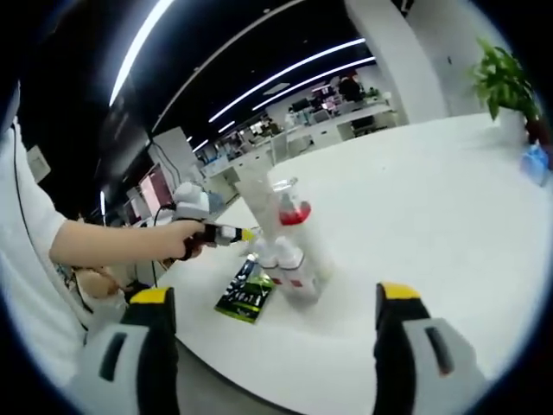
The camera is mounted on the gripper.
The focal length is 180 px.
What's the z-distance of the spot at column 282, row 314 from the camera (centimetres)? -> 24.3 centimetres
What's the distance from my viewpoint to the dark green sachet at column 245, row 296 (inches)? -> 12.0 inches
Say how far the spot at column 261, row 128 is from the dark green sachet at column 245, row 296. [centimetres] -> 551.2 centimetres
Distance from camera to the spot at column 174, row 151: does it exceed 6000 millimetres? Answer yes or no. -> no
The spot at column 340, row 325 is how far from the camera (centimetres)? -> 18.3 centimetres
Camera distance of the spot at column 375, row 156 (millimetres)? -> 594 millimetres
